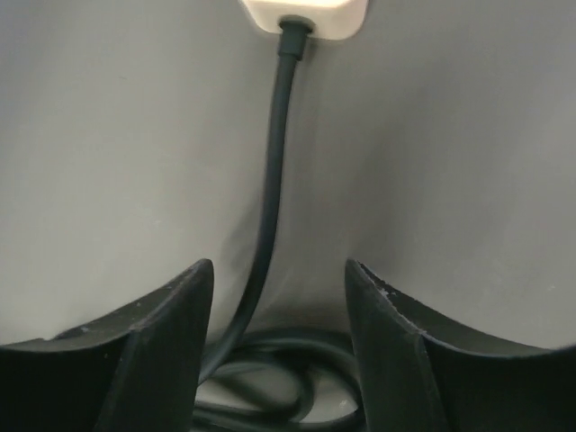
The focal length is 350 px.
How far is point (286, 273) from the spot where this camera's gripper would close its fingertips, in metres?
0.007

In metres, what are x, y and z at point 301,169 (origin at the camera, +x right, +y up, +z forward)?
(0.005, 0.021, 0.148)

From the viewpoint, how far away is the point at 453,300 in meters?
0.143

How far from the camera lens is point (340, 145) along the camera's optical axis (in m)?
0.143

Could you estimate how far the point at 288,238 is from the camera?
0.153 meters

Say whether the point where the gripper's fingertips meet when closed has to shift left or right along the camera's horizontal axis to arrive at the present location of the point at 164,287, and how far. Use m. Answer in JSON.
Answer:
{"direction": "left", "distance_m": 0.034}

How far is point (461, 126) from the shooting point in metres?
0.134

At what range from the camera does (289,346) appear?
0.496 ft

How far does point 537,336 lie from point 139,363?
0.147 meters

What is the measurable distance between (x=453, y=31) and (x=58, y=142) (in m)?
0.179

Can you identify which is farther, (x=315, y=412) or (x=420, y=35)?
(x=315, y=412)

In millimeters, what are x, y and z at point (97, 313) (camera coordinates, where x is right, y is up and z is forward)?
(-95, -47, 175)

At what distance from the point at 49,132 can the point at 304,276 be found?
139 millimetres

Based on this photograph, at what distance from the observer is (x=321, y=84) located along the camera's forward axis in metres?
0.142

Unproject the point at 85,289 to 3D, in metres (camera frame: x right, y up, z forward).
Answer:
(-0.102, -0.035, 0.175)

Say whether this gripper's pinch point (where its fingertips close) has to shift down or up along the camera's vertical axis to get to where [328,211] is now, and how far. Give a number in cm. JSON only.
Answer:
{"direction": "up", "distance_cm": 2.3}

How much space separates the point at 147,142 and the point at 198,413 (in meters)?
0.125

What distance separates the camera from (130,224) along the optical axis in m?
0.166

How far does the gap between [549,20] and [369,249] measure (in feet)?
0.344

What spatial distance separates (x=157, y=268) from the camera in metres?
0.166

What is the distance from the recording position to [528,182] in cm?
13.2

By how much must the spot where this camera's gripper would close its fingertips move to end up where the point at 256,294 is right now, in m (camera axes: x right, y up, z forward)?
(-0.010, -0.012, 0.001)

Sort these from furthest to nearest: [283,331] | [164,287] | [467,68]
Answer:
[283,331] → [467,68] → [164,287]

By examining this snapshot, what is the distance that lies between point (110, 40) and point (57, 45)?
0.028 meters

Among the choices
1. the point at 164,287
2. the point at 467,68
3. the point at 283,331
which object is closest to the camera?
the point at 164,287

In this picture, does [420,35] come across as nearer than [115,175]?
Yes
